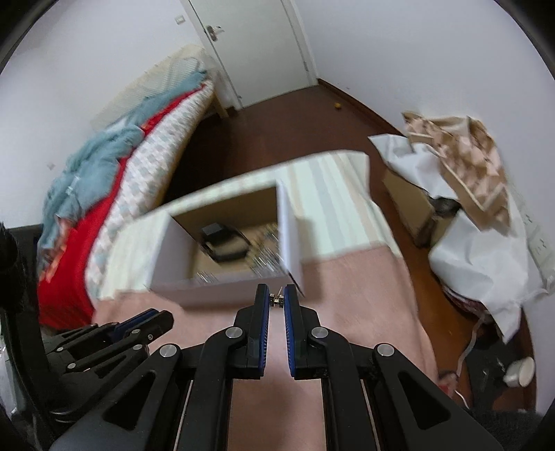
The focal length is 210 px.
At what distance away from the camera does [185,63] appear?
4.535 feet

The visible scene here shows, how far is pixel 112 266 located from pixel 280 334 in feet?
1.427

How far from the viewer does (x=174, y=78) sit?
4.823 ft

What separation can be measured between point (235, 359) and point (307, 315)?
3.9 cm

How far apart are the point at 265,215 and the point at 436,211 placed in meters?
0.522

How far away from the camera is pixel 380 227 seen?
0.261 metres

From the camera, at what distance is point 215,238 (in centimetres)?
30.8

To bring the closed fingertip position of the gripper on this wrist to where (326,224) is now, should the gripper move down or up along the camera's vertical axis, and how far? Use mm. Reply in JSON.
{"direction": "up", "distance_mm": 52}

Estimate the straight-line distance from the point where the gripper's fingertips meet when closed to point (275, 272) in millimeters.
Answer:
57

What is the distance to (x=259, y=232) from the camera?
0.308 m

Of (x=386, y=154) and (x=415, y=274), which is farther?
(x=386, y=154)

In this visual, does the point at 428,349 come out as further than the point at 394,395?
Yes

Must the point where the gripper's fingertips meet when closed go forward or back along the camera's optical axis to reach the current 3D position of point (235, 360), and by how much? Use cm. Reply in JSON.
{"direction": "back", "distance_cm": 6.2}

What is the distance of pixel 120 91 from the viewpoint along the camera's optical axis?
1.417 meters

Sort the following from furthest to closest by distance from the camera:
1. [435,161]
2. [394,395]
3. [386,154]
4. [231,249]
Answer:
1. [386,154]
2. [435,161]
3. [231,249]
4. [394,395]

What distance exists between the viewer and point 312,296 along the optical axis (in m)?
0.232

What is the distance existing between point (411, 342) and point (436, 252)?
0.487 meters

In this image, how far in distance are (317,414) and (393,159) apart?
2.439 ft

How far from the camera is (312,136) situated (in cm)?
125.1

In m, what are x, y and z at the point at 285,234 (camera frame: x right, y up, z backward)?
(0.009, 0.001, -0.203)

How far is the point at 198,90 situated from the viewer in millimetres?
1314

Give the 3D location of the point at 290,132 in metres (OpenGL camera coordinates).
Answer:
(0.099, 0.712, -1.357)

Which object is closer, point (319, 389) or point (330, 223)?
point (319, 389)

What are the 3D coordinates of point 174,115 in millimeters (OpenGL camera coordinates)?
(-594, 706, -1004)

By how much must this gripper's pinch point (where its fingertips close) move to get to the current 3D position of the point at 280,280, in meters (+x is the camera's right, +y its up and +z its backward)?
(0.003, -0.005, -0.068)

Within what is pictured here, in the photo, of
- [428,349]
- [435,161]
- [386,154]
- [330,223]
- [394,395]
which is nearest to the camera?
[394,395]

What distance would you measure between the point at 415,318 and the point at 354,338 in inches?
2.91
